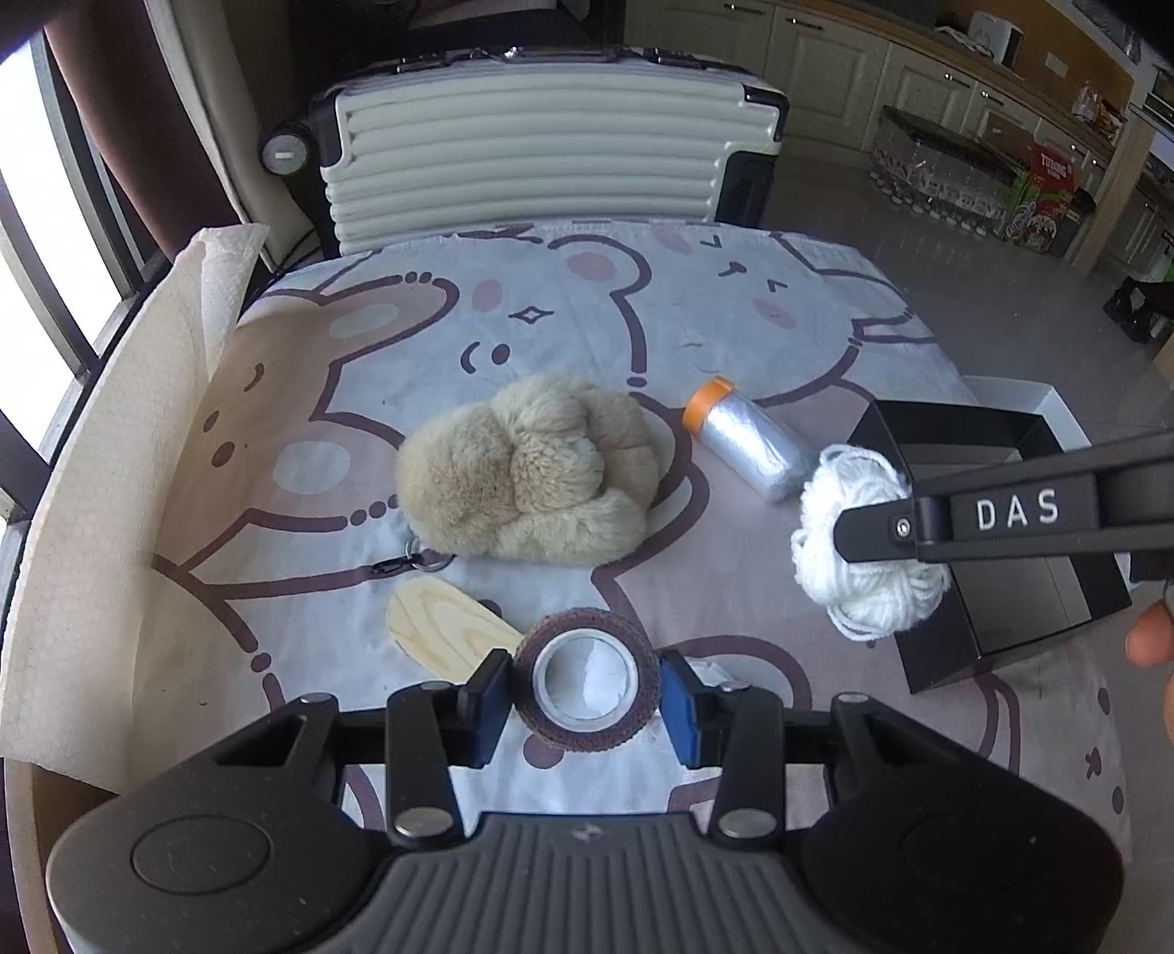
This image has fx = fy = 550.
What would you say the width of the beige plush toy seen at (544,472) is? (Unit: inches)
4.0 in
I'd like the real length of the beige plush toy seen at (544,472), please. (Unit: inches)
5.9 in
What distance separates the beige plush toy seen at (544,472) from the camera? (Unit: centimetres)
27.9 cm
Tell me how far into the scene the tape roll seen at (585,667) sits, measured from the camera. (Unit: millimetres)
144 mm
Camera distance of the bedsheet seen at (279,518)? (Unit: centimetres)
33.6 cm
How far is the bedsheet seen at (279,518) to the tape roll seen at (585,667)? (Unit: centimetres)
28.9 cm
